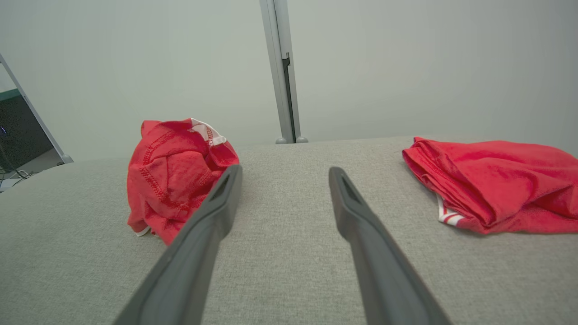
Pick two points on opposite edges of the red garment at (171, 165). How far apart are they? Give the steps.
Physical size ≈ 12.8 cm
Edge pixels: (130, 214), (206, 124)
Apparent size = √((206 - 130)² + (214 - 124)²) = 118 px
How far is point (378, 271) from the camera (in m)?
0.06
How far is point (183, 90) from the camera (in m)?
0.70
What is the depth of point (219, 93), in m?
0.69
